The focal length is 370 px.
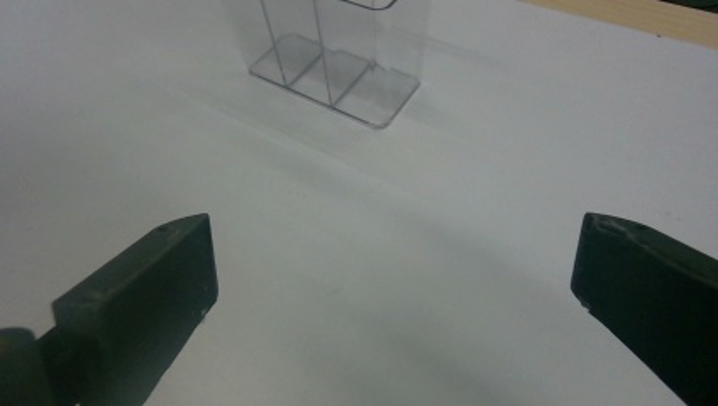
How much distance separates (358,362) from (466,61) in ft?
0.749

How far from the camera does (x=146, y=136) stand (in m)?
0.259

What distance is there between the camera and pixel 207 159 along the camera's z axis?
0.245 m

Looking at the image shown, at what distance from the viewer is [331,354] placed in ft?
0.581

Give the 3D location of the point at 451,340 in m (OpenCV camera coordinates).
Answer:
(0.045, 0.067, 0.177)

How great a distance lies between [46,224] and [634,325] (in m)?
0.290

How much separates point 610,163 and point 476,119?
85 mm

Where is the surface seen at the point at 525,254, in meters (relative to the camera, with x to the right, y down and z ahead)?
(0.090, 0.028, 0.198)

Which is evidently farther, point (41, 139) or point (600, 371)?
point (41, 139)

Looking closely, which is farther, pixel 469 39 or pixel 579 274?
pixel 469 39

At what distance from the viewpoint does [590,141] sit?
0.235 m

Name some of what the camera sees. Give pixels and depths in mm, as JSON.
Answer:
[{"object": "organiser", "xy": [334, 68], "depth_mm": 224}]

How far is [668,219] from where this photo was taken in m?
0.204

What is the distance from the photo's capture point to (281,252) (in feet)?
0.676

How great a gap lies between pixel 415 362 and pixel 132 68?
0.309 meters

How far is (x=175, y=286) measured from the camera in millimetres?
73

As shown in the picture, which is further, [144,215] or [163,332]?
[144,215]

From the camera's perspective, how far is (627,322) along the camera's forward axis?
77mm
